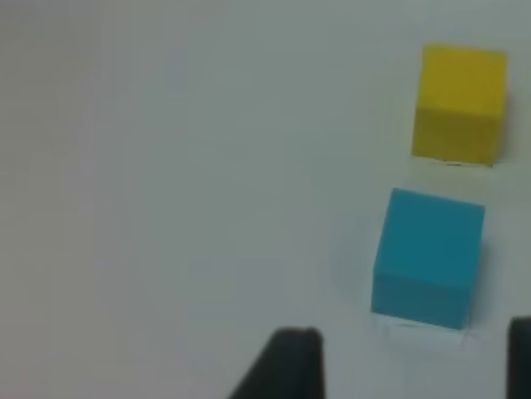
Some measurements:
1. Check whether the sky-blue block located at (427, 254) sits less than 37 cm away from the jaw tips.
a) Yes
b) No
a
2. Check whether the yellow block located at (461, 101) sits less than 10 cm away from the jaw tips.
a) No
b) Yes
a
